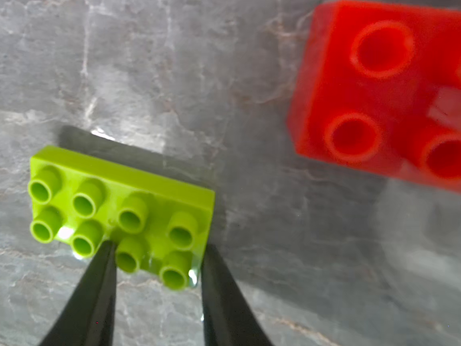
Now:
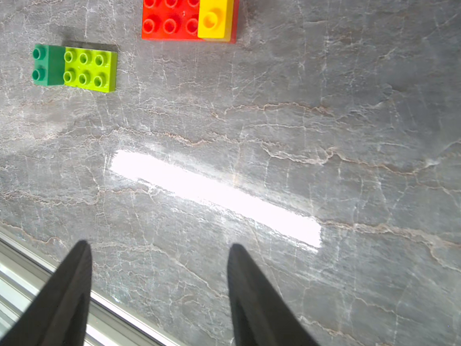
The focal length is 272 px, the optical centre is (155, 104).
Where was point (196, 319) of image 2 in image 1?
out of view
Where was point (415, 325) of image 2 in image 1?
out of view
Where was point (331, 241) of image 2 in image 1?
out of view
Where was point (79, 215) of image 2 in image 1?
out of view
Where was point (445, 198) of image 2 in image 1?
out of view
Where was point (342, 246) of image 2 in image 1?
out of view
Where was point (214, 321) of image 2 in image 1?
out of view
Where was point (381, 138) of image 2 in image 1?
out of view
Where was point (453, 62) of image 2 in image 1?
out of view
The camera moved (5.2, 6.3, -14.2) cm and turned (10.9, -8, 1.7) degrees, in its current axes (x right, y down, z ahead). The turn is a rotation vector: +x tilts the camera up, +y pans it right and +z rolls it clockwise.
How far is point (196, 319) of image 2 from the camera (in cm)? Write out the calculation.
Match in image 1: out of view, so can't triangulate
Depth by eye ≈ 21.6 cm
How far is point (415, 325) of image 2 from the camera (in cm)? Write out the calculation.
Match in image 1: out of view, so can't triangulate
Depth by eye ≈ 15.7 cm
